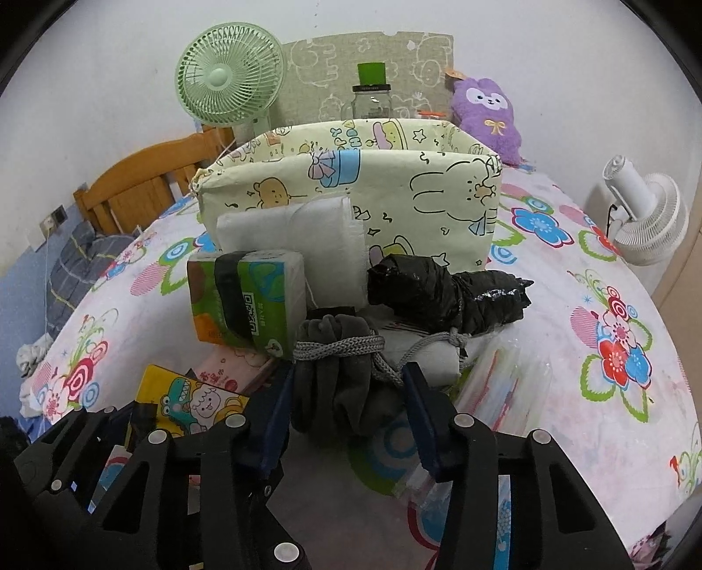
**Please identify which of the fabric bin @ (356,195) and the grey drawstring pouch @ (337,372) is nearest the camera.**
The grey drawstring pouch is the nearer one.

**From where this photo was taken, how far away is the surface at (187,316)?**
The surface at (187,316) sits about 0.20m away.

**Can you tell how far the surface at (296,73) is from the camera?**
I'd say 0.46m.

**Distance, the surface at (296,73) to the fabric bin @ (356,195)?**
Around 0.58m, point to point.

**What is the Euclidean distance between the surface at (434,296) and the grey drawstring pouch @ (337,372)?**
Around 0.06m, point to point.

